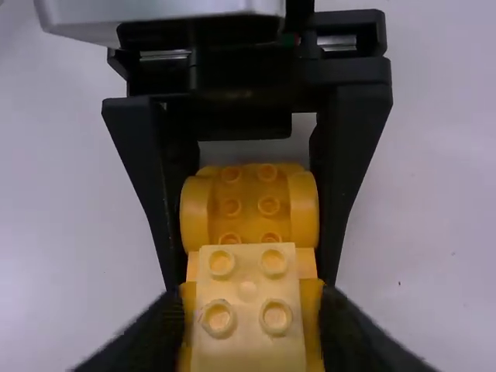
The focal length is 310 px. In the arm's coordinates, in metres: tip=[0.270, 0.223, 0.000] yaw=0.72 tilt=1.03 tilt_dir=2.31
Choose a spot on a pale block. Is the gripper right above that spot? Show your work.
Pale block: at (248, 291)
Where the gripper would land: (251, 301)
Offset right in the image ≈ -0.001 m
Offset up in the image ≈ 0.001 m
Image right, in the arm's axes = (cos(yaw), sin(yaw)) = (cos(0.72), sin(0.72)) = (0.752, 0.659)
Image up, in the arm's axes = (-sin(yaw), cos(yaw)) = (-0.659, 0.752)
Move = offset right · image right + offset up · image up = -0.001 · (0.752, 0.659) + 0.001 · (-0.659, 0.752) = (-0.001, 0.000) m
Goal = tip + move = (0.270, 0.223) + (-0.001, 0.000) = (0.269, 0.223) m
Length of the move = √((-0.001)² + 0.000²) = 0.001 m
Lined up (within 0.02 m)? 0.001 < 0.02, so yes
